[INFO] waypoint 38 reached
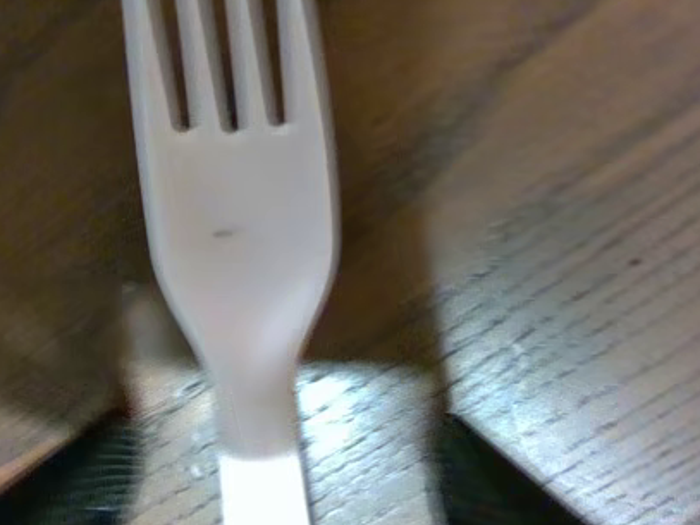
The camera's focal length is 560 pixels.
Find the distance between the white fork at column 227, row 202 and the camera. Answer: 77 millimeters
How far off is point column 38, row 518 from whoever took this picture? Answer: 61 millimeters
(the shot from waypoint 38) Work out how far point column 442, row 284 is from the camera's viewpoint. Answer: 88 millimeters
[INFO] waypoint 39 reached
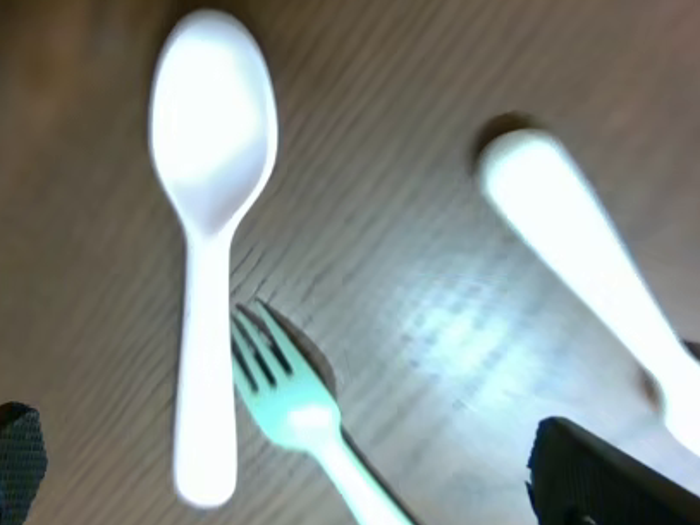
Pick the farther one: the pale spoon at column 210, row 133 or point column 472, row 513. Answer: Point column 472, row 513
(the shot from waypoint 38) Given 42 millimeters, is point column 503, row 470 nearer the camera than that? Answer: No
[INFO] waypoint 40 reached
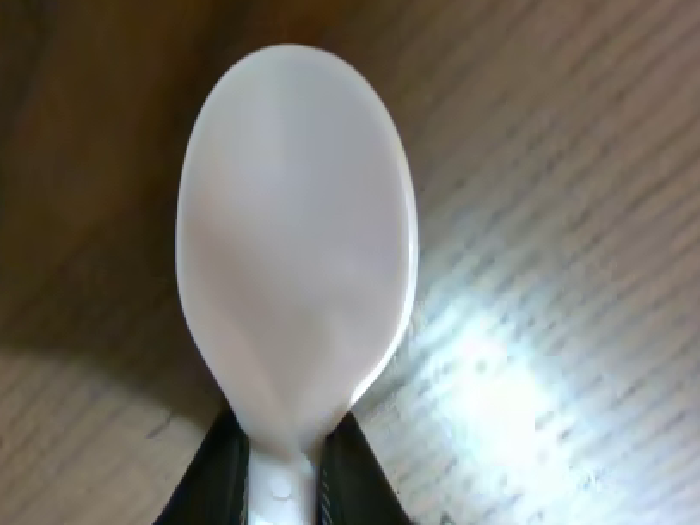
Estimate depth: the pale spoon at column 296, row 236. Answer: 75 millimeters
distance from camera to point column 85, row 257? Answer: 80 millimeters
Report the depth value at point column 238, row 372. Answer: 81 millimeters
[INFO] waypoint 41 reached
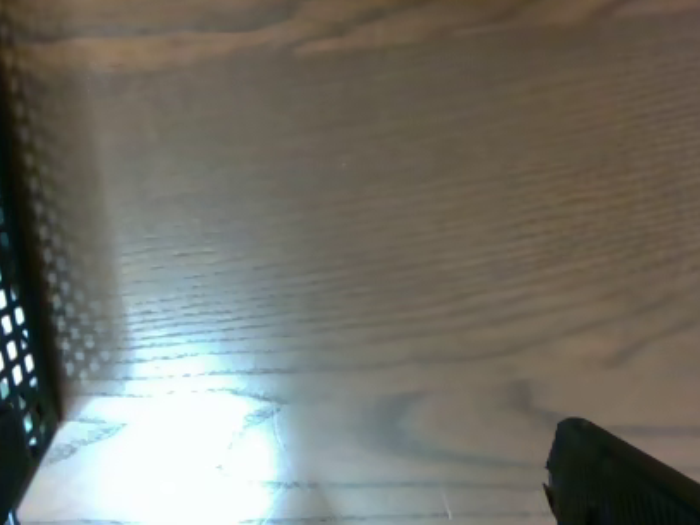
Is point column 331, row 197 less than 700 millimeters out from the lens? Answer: Yes
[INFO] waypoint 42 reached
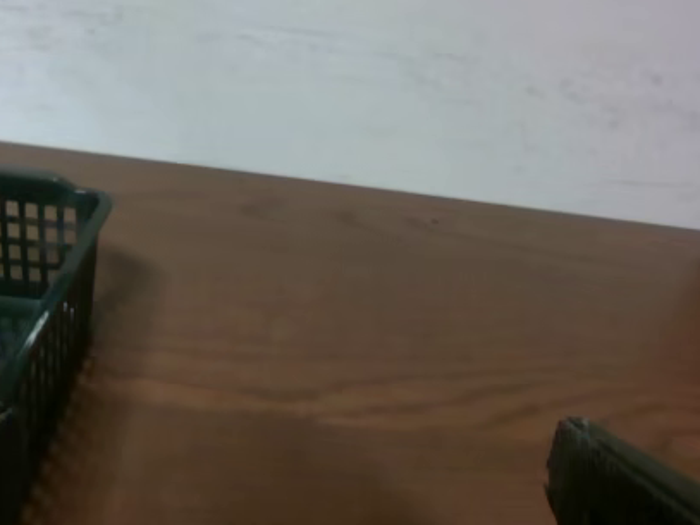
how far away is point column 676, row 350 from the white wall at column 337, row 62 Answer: 388 millimeters
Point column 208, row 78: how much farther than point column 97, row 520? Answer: 302 millimeters
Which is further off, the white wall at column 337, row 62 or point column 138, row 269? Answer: The white wall at column 337, row 62
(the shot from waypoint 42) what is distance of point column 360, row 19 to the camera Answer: 535 millimeters
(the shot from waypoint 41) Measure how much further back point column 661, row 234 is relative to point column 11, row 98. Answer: 51 millimeters
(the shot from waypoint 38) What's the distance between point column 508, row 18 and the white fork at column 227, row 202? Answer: 44 millimeters
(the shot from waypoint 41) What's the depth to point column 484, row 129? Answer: 285 millimeters
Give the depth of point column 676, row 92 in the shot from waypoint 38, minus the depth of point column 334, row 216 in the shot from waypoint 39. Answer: -79 millimeters
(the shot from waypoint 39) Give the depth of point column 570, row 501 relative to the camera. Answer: 88 millimeters
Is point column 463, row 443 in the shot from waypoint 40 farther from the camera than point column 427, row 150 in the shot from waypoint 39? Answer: No
